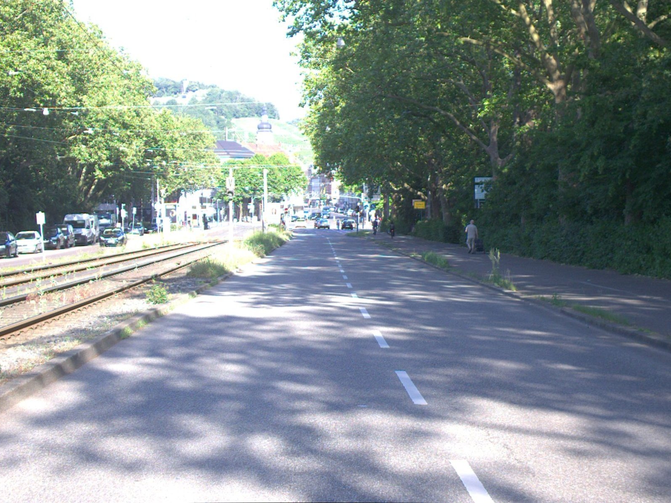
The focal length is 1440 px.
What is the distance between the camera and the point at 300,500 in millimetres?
8239

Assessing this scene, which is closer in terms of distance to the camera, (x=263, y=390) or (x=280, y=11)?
(x=263, y=390)

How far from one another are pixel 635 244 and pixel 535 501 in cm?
3353

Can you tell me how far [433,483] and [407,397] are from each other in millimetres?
4553

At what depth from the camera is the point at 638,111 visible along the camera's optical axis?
38967 millimetres

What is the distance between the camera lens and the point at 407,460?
379 inches

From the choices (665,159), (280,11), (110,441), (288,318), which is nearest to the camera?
(110,441)

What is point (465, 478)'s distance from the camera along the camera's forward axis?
8950 millimetres

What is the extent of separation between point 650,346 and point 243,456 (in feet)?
36.2

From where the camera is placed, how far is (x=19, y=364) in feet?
49.4

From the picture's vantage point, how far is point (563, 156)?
164ft

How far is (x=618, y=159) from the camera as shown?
38.0m

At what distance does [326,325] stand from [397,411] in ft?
35.0

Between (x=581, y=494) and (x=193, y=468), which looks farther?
(x=193, y=468)

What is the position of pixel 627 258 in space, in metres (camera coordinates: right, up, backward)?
(8.51, -0.20, -42.02)

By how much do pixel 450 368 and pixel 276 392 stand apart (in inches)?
127

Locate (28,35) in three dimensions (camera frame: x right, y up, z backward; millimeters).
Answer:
(-16715, 11679, -77898)

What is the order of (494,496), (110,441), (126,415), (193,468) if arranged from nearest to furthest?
(494,496) < (193,468) < (110,441) < (126,415)

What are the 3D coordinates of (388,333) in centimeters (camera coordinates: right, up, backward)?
(79, -121, -2150)

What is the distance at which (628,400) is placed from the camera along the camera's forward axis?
13.5 metres

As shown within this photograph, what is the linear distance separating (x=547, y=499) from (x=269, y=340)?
11.6m

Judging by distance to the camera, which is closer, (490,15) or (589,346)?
(589,346)

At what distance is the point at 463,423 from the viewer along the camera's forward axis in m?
11.6
